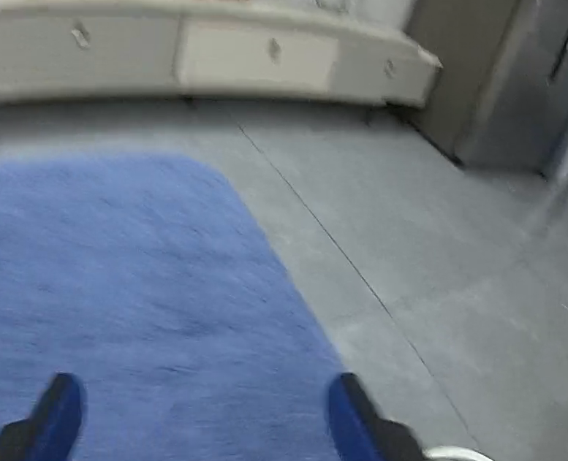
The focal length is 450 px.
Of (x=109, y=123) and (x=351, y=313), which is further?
(x=109, y=123)

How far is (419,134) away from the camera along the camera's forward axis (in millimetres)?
2040

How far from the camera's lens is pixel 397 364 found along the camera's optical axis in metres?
0.893

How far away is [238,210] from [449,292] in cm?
96.9

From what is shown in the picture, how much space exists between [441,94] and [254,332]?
6.194 feet

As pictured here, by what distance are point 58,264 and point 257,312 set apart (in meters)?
0.123

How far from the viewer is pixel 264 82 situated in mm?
1479

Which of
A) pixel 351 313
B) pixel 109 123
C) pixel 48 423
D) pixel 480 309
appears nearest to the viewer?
pixel 48 423

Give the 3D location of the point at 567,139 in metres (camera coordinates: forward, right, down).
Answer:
(2.159, 1.640, -0.531)

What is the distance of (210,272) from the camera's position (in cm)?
27.6

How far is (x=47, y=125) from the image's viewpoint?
3.869 ft

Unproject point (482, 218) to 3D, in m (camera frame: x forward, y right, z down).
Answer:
(1.582, 0.752, -0.053)

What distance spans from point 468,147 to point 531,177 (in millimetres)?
730

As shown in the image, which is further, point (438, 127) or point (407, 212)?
point (438, 127)

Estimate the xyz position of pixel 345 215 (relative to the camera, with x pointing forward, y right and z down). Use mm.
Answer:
(1260, 174, -42)

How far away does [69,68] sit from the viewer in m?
1.093

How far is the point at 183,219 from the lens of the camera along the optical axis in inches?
12.07

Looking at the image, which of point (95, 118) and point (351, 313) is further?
point (95, 118)

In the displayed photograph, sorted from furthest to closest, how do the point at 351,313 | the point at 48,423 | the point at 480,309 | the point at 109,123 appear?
the point at 109,123, the point at 480,309, the point at 351,313, the point at 48,423

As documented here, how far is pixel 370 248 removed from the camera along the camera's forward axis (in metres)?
1.183

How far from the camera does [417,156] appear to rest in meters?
1.798

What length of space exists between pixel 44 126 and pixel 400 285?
109.0cm

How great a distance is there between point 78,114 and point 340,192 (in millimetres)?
847
